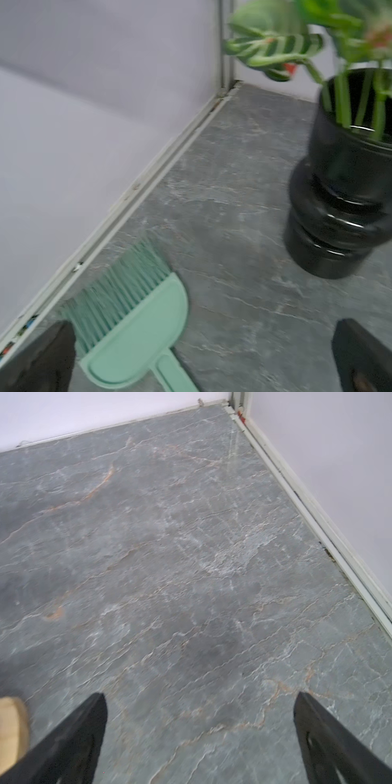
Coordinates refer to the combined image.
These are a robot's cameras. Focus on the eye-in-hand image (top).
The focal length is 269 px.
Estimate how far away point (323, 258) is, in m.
0.268
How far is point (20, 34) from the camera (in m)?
0.242
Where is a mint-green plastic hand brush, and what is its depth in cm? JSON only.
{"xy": [140, 329], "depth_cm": 27.2}
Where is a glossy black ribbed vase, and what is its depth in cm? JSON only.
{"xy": [359, 196], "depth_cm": 21.1}
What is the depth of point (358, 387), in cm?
8.3
